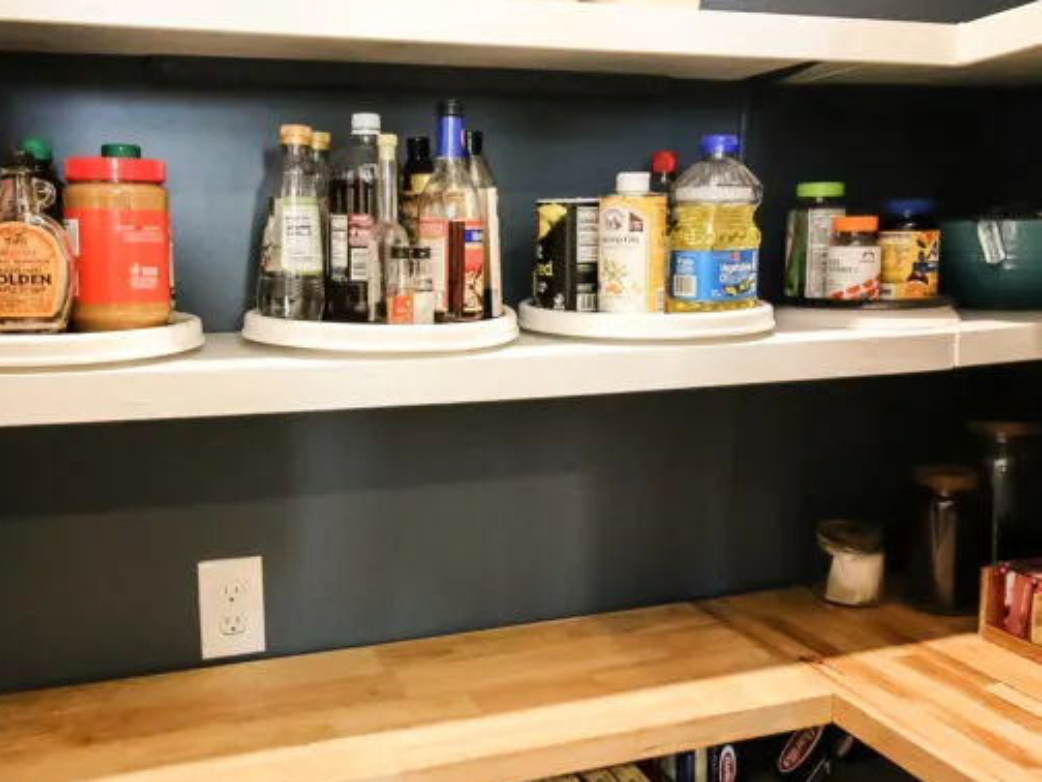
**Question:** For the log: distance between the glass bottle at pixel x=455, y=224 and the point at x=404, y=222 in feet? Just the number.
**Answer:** 0.2

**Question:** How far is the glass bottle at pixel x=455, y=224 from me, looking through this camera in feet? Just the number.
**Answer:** 3.9

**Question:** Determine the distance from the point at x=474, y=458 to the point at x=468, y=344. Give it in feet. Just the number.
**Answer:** 1.2

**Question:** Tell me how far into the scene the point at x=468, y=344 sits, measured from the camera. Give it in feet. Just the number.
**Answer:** 3.8

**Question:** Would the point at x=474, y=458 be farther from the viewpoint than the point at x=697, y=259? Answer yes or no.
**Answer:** yes

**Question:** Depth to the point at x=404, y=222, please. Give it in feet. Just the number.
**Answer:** 4.0

